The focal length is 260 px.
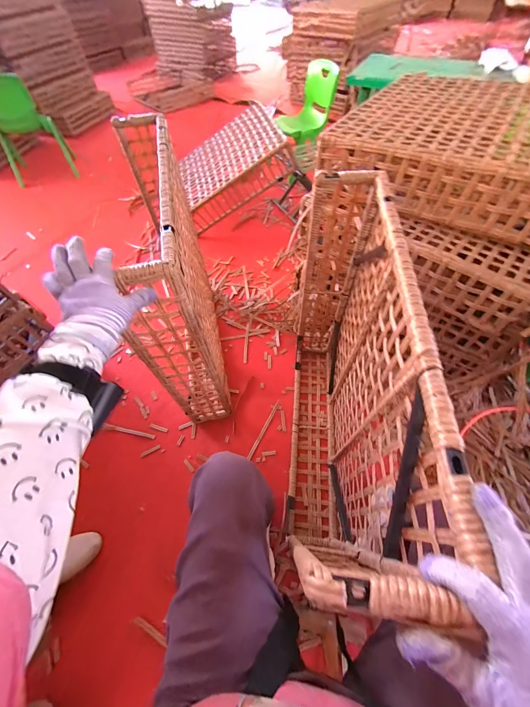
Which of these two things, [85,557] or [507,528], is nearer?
[507,528]

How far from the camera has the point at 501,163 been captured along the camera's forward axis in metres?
0.522

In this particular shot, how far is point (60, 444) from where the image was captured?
0.780ft

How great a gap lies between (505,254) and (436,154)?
11.15 inches

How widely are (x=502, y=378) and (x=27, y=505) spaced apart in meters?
1.229

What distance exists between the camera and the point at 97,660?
591 mm

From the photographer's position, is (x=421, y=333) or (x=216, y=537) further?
(x=216, y=537)

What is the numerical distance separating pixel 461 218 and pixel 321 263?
1.101ft

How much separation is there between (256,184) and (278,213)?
311 mm

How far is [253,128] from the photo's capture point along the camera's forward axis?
4.509 ft

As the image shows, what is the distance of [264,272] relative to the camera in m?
1.285

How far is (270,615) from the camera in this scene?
346 millimetres

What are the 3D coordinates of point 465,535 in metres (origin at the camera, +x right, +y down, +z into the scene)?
(0.153, 0.138, 0.199)

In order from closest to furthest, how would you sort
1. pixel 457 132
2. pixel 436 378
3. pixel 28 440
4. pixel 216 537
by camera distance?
pixel 28 440, pixel 436 378, pixel 216 537, pixel 457 132

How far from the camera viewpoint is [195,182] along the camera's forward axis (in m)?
1.433

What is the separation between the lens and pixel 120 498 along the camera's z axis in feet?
2.539

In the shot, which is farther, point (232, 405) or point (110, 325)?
point (232, 405)

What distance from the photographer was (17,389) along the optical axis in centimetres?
23.6

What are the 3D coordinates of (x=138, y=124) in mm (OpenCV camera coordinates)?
(-339, -613, 702)

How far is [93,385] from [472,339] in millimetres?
950

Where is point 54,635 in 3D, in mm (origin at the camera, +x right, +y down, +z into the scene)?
(-477, 638, 593)

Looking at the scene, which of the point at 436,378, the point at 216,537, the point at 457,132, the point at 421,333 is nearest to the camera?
the point at 436,378

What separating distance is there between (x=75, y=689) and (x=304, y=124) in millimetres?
2565
